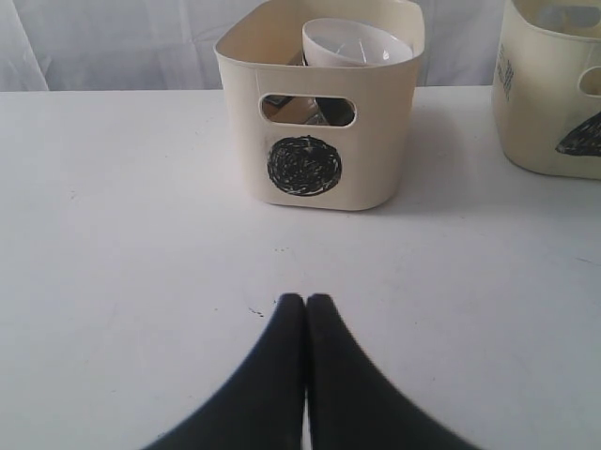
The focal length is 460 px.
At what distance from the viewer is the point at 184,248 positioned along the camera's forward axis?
400mm

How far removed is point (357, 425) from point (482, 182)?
0.456m

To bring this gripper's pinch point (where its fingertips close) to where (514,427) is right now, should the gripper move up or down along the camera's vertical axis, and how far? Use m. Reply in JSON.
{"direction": "down", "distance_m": 0.093}

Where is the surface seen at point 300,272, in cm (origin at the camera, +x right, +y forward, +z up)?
(0.2, 37.1, -5.5)

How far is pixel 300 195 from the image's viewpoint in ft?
1.405

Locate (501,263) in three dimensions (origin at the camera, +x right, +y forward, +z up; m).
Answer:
(0.164, 0.376, -0.048)

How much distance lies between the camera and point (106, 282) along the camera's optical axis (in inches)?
14.42

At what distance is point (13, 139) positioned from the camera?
1.929ft

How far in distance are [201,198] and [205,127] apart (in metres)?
0.171

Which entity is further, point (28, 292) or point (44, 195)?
point (44, 195)

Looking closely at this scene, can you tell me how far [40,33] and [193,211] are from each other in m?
0.491

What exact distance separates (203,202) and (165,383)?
206 mm

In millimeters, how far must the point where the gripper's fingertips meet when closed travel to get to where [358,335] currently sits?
209

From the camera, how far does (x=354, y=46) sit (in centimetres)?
48.3

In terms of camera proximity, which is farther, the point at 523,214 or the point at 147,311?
the point at 523,214

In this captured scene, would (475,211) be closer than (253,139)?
No

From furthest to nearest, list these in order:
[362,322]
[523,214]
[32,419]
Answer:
[523,214]
[362,322]
[32,419]

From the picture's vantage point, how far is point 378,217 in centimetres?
43.3

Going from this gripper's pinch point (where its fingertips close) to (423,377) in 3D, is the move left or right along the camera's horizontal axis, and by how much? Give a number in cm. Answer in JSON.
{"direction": "right", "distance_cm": 7.6}

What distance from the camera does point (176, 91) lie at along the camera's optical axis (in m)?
0.714

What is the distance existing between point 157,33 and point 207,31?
7.7 cm

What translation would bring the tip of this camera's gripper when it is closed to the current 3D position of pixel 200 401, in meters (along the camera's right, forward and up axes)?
(-0.060, 0.159, -0.086)

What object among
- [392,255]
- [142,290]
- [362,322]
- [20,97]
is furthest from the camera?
[20,97]

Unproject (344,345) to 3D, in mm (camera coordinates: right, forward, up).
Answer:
(9, 89, -27)

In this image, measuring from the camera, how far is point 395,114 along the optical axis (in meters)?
0.379

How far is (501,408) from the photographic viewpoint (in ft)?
0.890

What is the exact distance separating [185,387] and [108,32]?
0.617 meters
